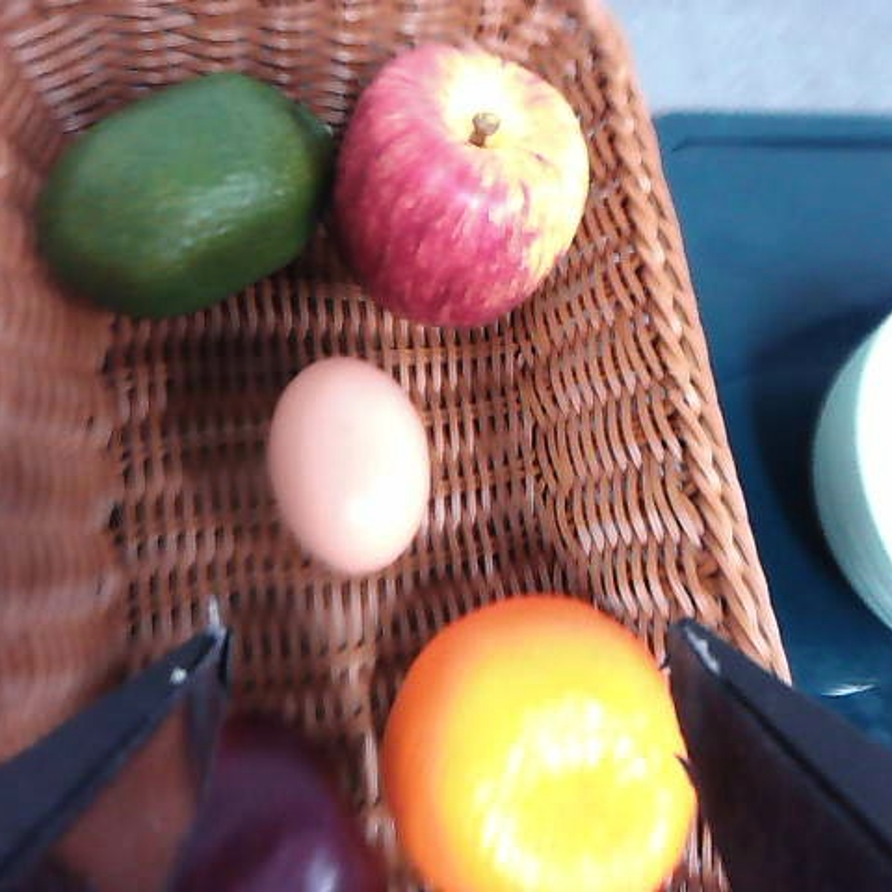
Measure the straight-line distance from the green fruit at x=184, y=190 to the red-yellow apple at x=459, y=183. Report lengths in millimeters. 69 millimeters
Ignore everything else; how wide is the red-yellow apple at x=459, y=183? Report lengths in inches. 2.7 inches
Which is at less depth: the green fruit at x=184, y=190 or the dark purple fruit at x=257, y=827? The dark purple fruit
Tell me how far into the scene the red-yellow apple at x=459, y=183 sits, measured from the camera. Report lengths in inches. 8.4 inches
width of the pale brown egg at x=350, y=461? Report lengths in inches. 1.7 inches
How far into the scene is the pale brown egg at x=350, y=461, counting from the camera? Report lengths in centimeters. 22.1 centimeters
